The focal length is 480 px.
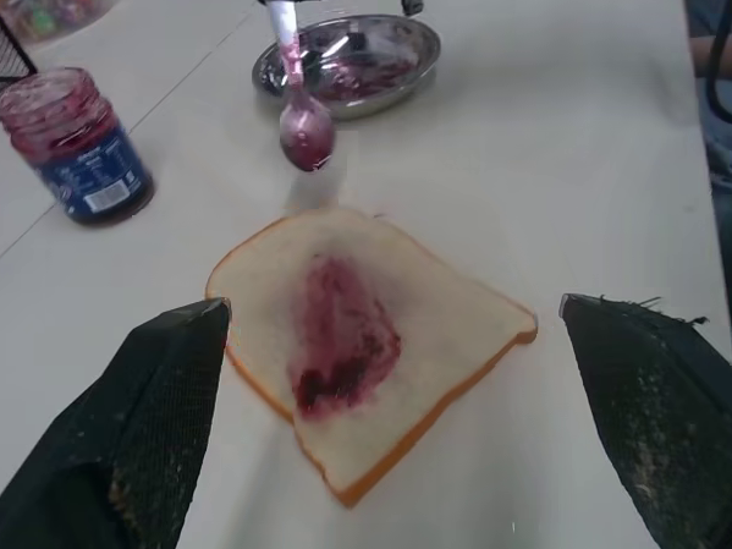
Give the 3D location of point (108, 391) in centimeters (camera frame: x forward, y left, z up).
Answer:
(6.3, 3.4, -1.5)

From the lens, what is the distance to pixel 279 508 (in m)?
0.181

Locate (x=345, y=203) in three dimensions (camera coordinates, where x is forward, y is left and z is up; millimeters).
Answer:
(285, 12, 42)

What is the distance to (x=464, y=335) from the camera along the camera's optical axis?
0.686 feet

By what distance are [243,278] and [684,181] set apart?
0.240 m

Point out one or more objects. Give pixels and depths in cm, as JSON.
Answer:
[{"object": "slice", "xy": [370, 355], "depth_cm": 20.6}, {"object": "round steel dish", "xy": [419, 73], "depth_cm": 32.9}]

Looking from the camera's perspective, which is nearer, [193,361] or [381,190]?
[193,361]

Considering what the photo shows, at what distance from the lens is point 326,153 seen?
0.267m

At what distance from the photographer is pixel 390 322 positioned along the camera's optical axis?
8.54 inches

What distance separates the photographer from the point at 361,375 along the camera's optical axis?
202mm

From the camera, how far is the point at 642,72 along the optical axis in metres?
0.325

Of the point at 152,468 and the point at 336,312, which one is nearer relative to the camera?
the point at 152,468

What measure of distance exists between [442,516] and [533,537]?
0.030 m

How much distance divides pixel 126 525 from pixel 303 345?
15.5cm

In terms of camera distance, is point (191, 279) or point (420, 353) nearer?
point (420, 353)

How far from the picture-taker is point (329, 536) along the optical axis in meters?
0.173

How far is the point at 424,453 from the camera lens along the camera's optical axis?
187 millimetres

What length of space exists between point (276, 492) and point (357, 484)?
0.033 metres
